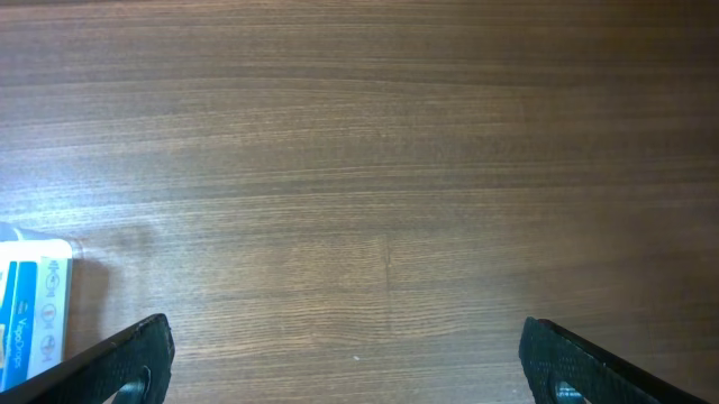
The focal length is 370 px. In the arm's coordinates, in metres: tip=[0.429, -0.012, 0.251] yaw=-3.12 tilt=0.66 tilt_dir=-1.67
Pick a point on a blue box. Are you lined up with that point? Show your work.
Blue box: at (27, 320)
Going straight down, the gripper lands at: (331, 296)
Offset right in the picture ≈ -0.244 m
Offset up in the picture ≈ -0.020 m
Picture right, in the arm's axes = (cos(yaw), sin(yaw)) = (cos(-3.12), sin(-3.12)) = (-1.000, -0.022)
Picture up, in the arm's axes = (-sin(yaw), cos(yaw)) = (0.022, -1.000)
Move = offset right × picture right + offset up × picture up = -0.244 × (-1.000, -0.022) + (-0.020) × (0.022, -1.000) = (0.244, 0.025) m
Target = tip + move = (0.429, -0.012) + (0.244, 0.025) = (0.673, 0.013) m
Length of the move = √(0.244² + 0.025²) = 0.245 m
Lined up (within 0.02 m)? 0.245 ≥ 0.02, so no
